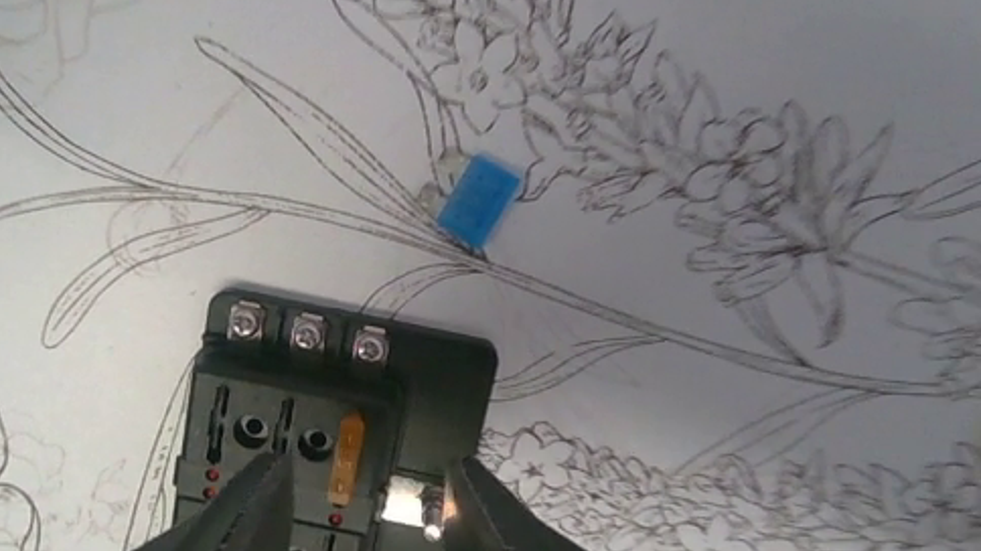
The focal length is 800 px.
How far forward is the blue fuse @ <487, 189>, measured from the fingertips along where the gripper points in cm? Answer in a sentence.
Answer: The axial distance from the jaws to the blue fuse @ <487, 189> is 6.8 centimeters.
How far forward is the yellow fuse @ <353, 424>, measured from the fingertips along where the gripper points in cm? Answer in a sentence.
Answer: The axial distance from the jaws to the yellow fuse @ <353, 424> is 2.1 centimeters.
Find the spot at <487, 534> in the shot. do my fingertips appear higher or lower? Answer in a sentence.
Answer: The fingertips are higher in the shot.
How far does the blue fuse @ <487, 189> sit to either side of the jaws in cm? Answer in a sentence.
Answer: I need to move sideways to line up with the blue fuse @ <487, 189>, and the move is 3.0 centimeters right.
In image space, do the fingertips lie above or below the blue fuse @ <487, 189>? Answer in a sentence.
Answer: In the camera image, the fingertips are below the blue fuse @ <487, 189>.
